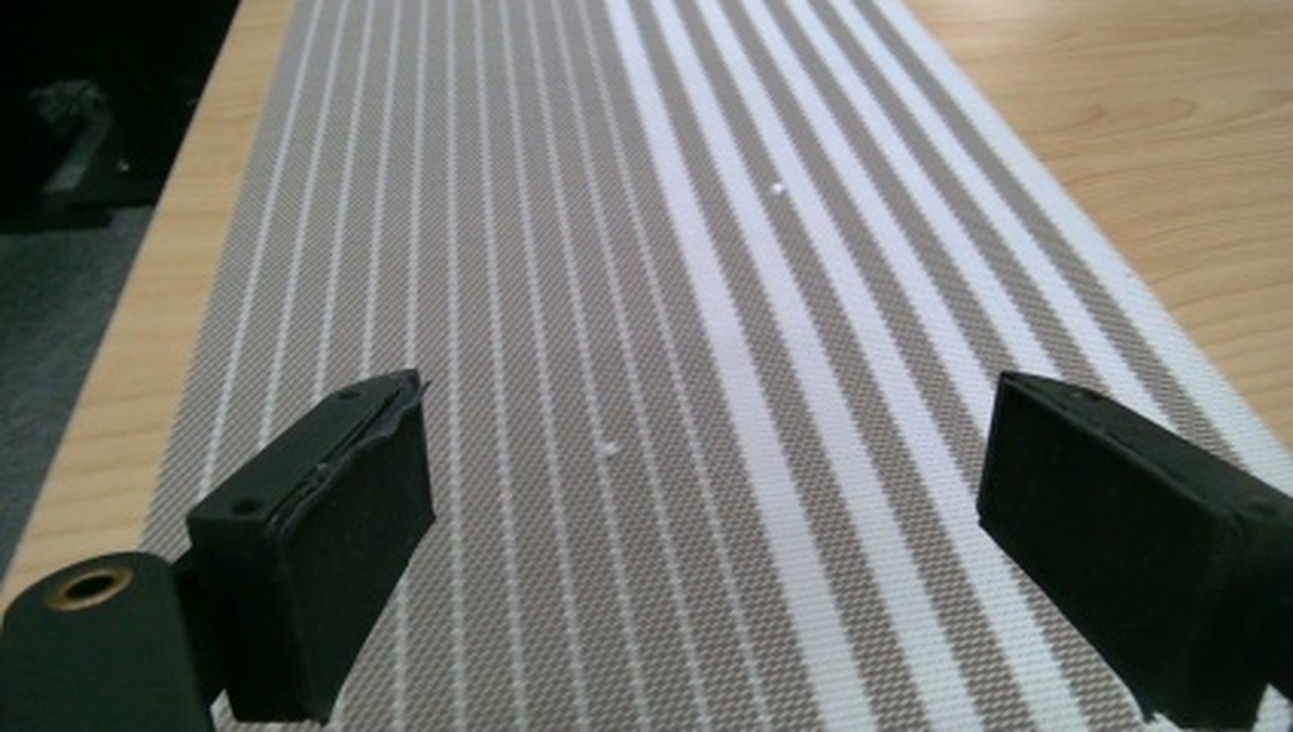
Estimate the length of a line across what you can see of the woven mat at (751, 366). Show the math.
True span ≈ 30.3 cm
Endpoints: (196, 366), (1212, 366)
Apparent span = 1212 - 196 = 1016 px
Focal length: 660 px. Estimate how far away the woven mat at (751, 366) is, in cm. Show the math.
Depth = focal length * true span / apparent span = 660 * 30.3 / 1016 = 19.7 cm
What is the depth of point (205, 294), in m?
0.207
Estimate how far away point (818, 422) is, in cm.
18.4
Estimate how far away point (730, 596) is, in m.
0.155
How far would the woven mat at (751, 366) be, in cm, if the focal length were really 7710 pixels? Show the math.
Depth = focal length * true span / apparent span = 7710 * 30.3 / 1016 = 229.9 cm
